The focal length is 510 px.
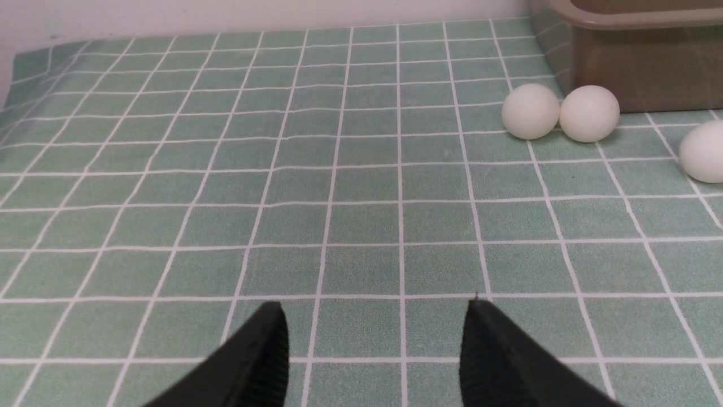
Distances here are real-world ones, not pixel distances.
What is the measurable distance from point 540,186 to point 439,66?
18.3 centimetres

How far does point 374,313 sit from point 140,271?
0.15 meters

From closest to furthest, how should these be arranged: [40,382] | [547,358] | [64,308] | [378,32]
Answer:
[547,358] → [40,382] → [64,308] → [378,32]

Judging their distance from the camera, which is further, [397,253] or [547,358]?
[397,253]

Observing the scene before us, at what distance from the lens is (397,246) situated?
1.033 ft

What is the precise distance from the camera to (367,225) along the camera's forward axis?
330mm

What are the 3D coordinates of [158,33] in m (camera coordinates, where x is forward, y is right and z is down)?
(0.568, -0.228, -0.196)

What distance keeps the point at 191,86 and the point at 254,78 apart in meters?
0.06

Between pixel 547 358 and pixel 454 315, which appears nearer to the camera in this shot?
pixel 547 358

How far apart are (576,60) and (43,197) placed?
15.54 inches

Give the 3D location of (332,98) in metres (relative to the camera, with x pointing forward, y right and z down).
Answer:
(0.447, -0.027, -0.098)

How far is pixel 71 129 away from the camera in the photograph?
436 millimetres

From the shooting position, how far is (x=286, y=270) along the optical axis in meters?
0.31

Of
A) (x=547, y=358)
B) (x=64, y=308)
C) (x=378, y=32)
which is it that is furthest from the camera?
(x=378, y=32)

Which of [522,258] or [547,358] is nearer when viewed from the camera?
[547,358]

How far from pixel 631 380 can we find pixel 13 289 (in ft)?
1.13

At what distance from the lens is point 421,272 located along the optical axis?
0.30 metres

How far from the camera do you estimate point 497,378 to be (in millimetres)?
92

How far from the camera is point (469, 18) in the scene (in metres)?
0.55

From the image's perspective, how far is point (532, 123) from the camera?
365mm

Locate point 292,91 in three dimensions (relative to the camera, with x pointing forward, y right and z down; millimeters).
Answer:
(461, -64, -108)

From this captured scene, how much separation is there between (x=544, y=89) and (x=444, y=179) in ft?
0.32

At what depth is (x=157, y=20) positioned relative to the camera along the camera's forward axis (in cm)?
56.0
